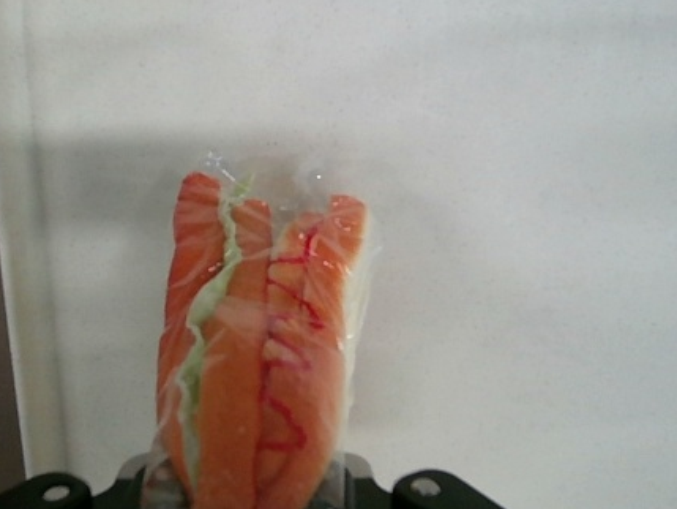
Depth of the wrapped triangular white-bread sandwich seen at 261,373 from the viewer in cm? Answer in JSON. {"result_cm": 11.9}
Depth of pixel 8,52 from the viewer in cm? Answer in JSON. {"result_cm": 18.8}
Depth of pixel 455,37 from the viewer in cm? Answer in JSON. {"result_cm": 19.8}
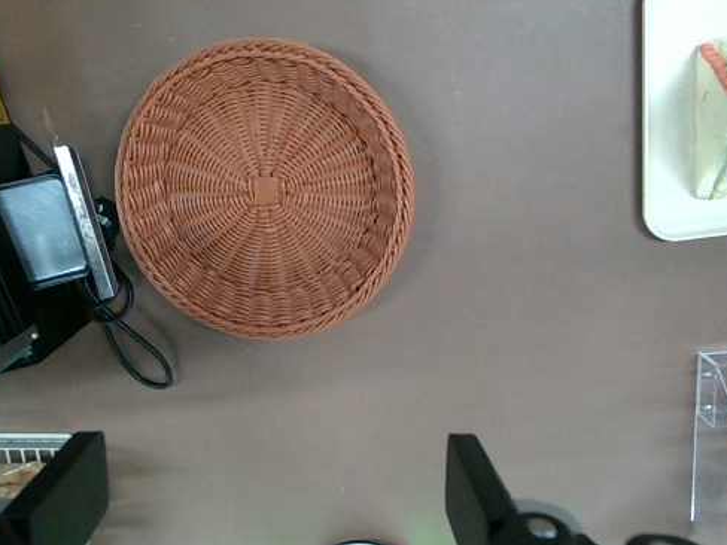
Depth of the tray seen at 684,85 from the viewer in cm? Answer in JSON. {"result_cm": 57.3}
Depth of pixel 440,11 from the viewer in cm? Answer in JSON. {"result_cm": 55.4}
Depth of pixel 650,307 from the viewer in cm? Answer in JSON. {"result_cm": 64.2}
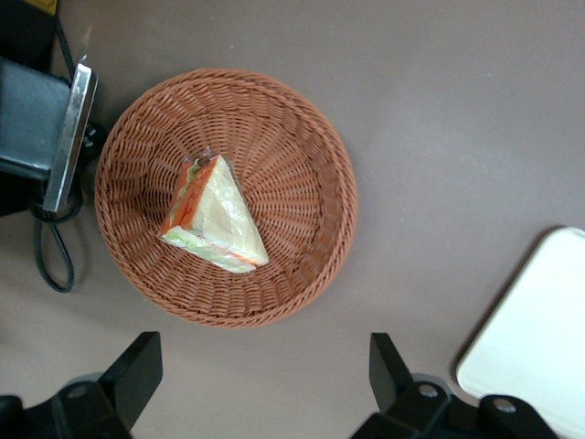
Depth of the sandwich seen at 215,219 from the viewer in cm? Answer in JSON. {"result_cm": 34.8}
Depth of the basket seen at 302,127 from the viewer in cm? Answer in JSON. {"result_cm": 38.7}
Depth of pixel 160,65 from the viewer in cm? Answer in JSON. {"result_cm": 40.8}
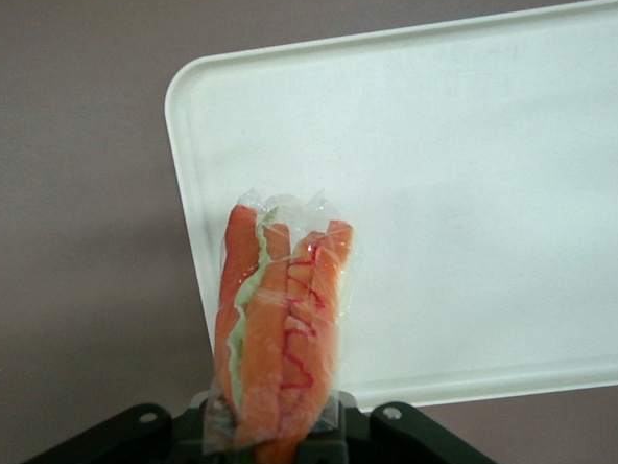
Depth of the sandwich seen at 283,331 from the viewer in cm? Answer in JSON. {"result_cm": 11.8}
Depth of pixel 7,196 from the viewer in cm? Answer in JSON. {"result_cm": 29.6}
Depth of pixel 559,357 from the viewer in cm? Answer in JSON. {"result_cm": 30.7}
